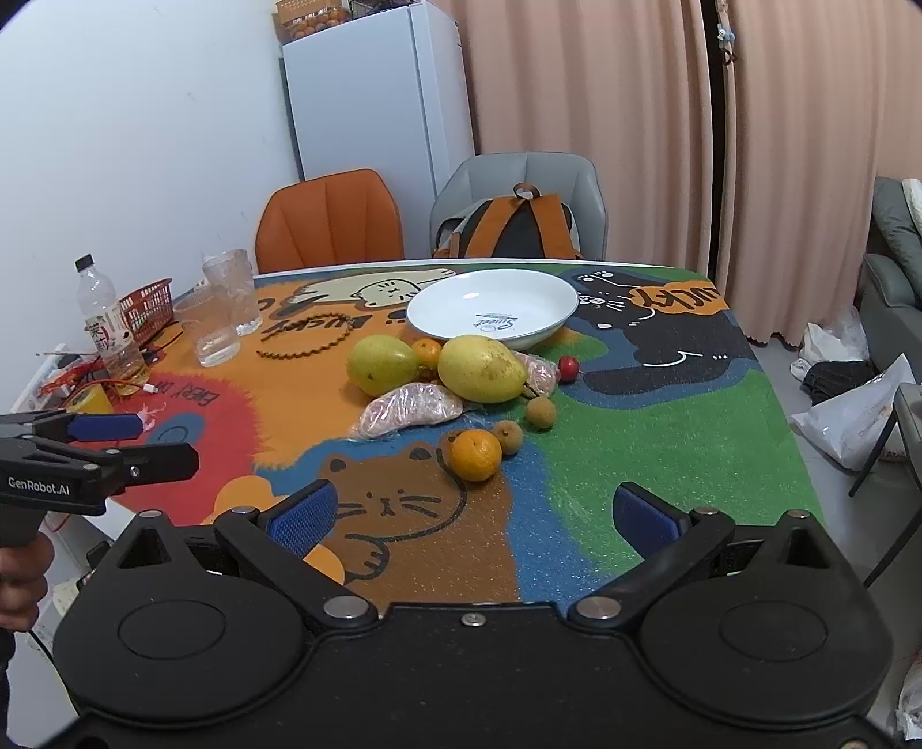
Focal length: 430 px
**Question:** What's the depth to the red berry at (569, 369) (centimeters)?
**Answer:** roughly 41.4 cm

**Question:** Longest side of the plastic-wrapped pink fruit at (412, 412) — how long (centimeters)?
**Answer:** roughly 9.2 cm

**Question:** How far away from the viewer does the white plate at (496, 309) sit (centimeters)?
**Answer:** roughly 56.3 cm

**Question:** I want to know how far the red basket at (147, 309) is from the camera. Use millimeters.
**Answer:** roughly 688 mm

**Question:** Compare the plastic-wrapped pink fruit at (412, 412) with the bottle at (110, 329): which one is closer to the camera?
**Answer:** the plastic-wrapped pink fruit

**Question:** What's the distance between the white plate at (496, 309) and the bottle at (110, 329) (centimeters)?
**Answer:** roughly 57.3 cm

